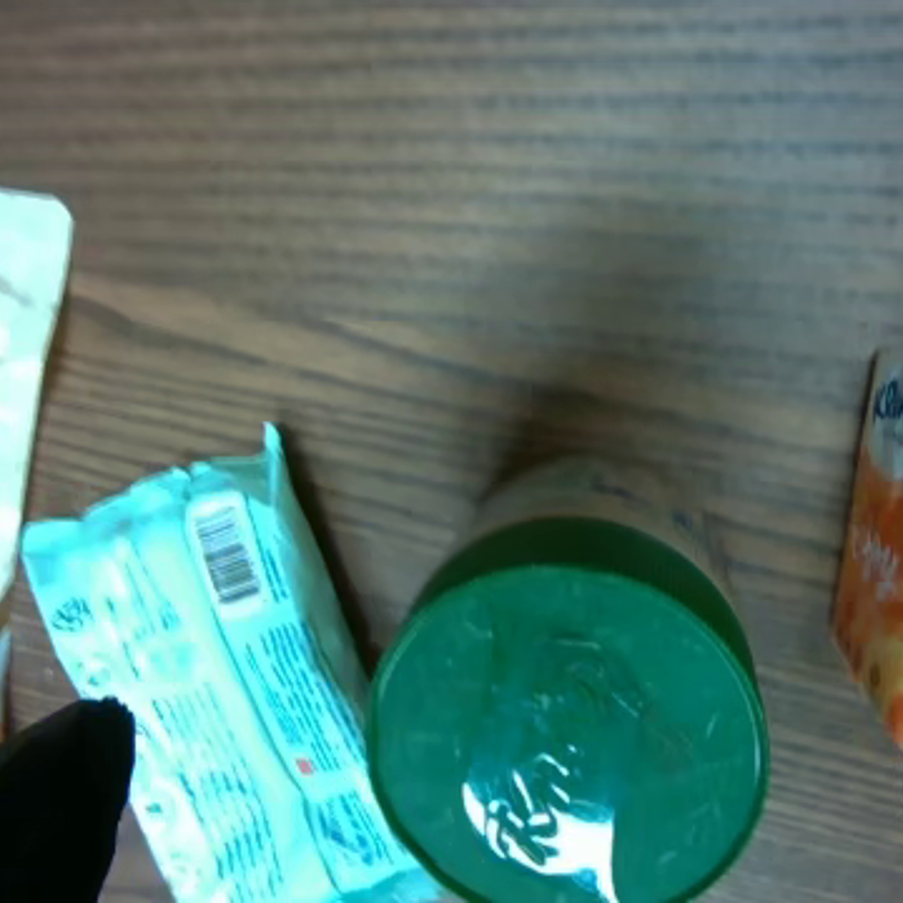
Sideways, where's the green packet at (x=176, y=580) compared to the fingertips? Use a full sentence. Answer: The side-to-side move that centers the gripper on the green packet at (x=176, y=580) is 0.09 meters left.
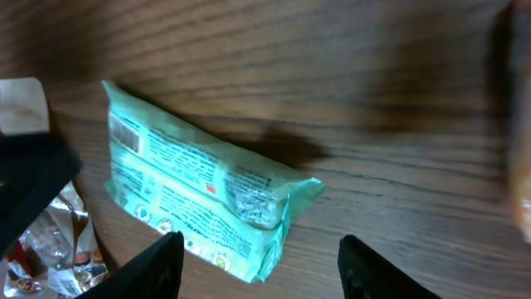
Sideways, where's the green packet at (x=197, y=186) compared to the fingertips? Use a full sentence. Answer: The side-to-side move that centers the gripper on the green packet at (x=197, y=186) is 0.03 meters left.
